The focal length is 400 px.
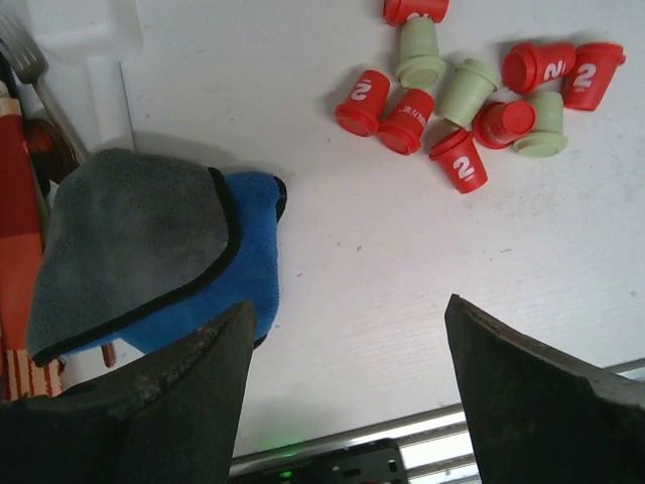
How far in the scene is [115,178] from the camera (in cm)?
29.1

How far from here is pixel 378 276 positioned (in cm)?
33.2

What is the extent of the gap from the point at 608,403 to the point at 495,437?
0.140 feet

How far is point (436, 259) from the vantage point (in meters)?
0.33

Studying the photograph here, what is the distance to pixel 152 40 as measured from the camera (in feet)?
1.05

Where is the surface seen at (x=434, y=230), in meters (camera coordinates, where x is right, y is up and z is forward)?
(0.093, 0.011, 0.327)

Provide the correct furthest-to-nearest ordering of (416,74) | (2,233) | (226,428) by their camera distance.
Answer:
1. (2,233)
2. (416,74)
3. (226,428)

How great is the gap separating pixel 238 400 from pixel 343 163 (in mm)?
240

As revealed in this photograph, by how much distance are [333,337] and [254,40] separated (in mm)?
254

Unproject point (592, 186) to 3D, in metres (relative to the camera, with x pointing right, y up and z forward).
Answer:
(0.221, 0.047, 0.321)

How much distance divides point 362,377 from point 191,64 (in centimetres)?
29.9

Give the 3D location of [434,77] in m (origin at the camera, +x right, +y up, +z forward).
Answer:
(0.085, 0.126, 0.297)

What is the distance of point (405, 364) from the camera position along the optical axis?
0.34 metres

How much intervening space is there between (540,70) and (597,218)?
132mm

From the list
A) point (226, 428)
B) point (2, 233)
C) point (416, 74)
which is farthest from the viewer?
point (2, 233)

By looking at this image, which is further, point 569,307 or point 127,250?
point 569,307

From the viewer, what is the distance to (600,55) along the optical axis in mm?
282

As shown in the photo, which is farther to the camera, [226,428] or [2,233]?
[2,233]

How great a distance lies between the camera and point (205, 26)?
31.9cm

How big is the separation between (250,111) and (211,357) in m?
0.27

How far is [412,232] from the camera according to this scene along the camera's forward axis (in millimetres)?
328

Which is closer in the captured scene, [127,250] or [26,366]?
[127,250]

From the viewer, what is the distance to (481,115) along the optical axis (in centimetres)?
30.7
